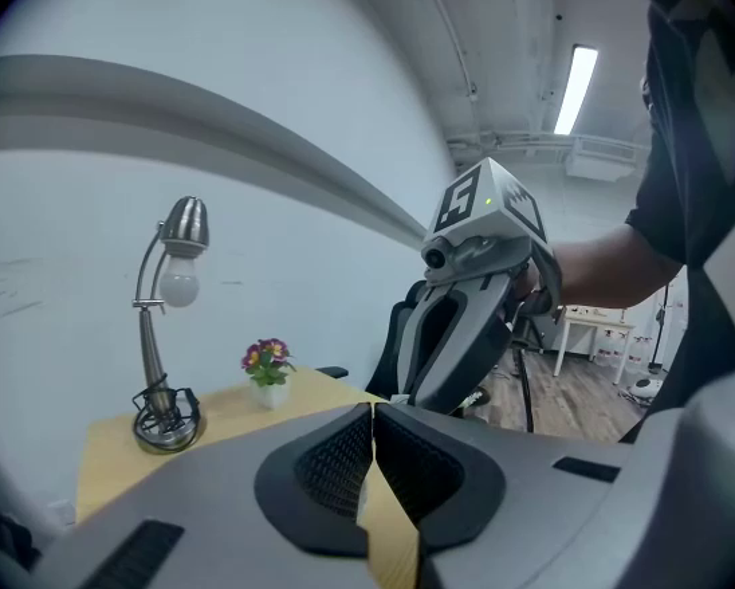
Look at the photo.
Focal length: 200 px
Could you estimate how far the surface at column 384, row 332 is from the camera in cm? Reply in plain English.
I'd say 156.2 centimeters.

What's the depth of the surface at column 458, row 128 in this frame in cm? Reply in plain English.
The depth is 225.4 centimeters.

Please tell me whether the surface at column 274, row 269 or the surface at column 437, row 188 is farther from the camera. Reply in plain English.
The surface at column 437, row 188 is the more distant one.

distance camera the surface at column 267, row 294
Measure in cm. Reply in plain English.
Its depth is about 72.4 centimeters.

